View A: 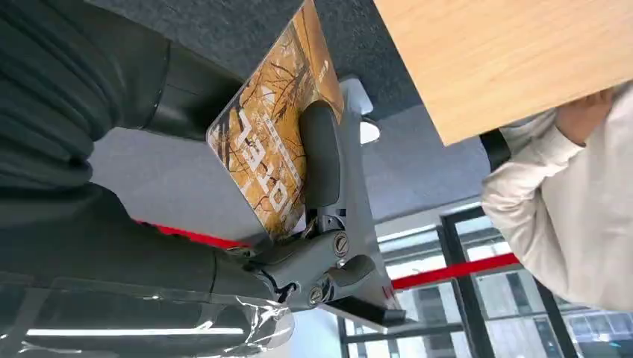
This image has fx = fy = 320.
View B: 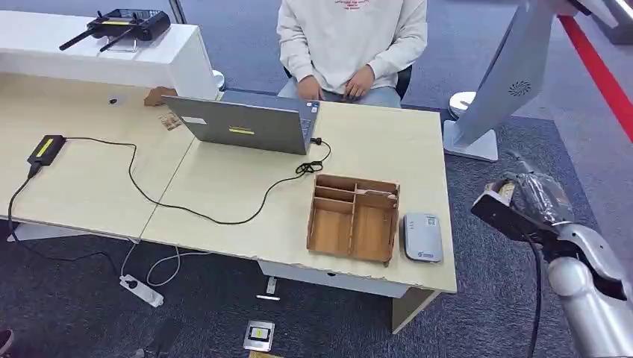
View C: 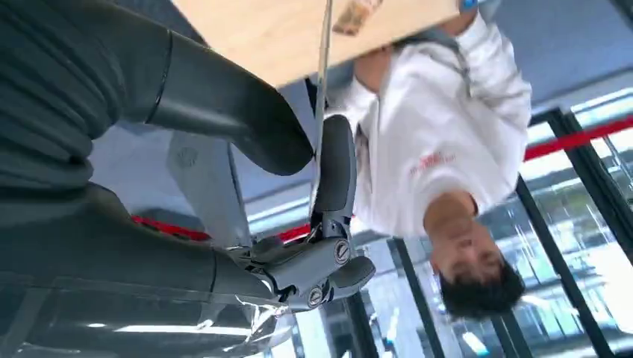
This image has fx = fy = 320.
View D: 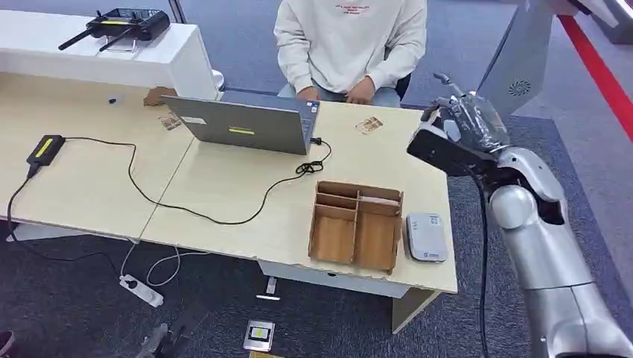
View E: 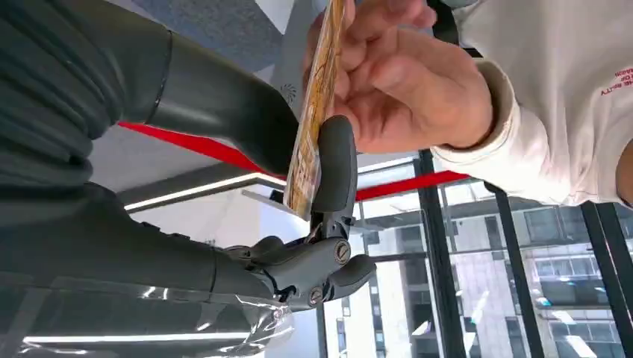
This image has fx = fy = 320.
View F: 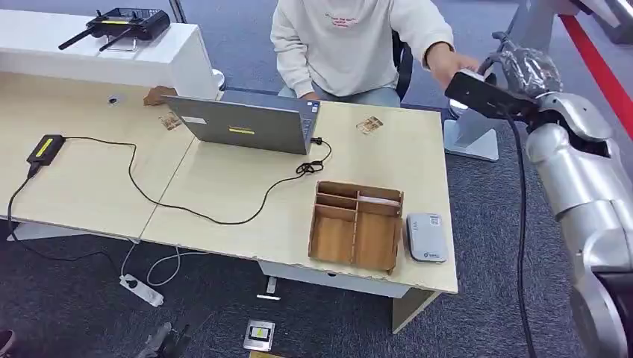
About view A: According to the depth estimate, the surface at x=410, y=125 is 6.0 feet from the camera.
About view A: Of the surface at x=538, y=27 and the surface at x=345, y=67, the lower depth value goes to the surface at x=538, y=27.
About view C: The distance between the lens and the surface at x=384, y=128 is 3.1 feet.
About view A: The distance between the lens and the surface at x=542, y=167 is 2.4 feet.
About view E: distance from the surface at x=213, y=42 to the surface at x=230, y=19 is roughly 0.6 feet
